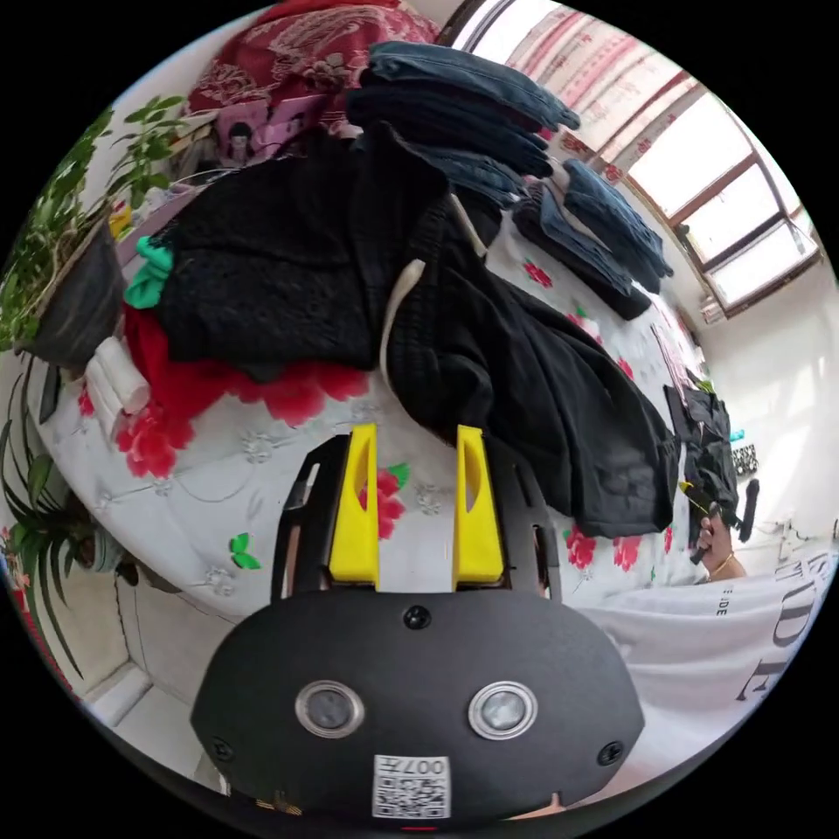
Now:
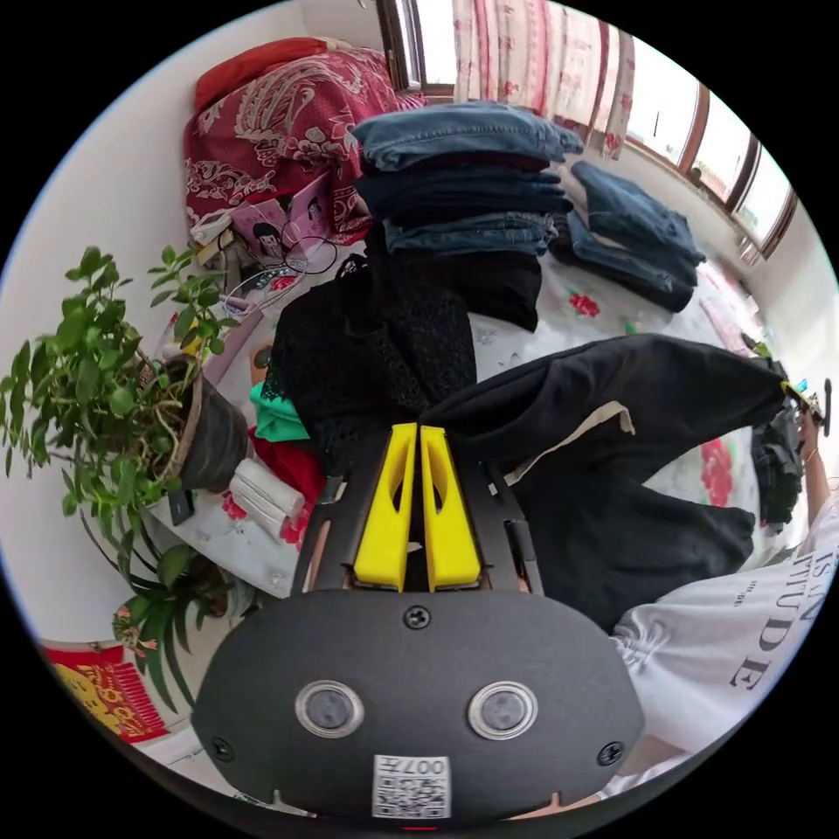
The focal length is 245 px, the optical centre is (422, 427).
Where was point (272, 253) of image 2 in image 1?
[236, 156]
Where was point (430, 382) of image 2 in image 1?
[337, 253]
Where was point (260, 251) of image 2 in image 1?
[226, 153]
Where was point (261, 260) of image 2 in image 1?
[223, 161]
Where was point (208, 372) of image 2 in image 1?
[120, 249]
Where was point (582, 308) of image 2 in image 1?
[535, 276]
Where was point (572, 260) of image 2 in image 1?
[536, 236]
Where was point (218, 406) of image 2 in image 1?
[107, 260]
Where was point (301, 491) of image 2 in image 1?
[146, 378]
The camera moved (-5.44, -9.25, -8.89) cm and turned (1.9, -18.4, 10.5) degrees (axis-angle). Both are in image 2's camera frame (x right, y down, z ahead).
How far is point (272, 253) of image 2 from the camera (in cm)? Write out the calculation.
Match in image 1: (236, 156)
Lens distortion: too large to triangulate
Estimated depth ~ 51.1 cm
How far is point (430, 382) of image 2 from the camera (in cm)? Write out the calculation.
Match in image 1: (337, 253)
Lens distortion: too large to triangulate
Estimated depth ~ 30.8 cm
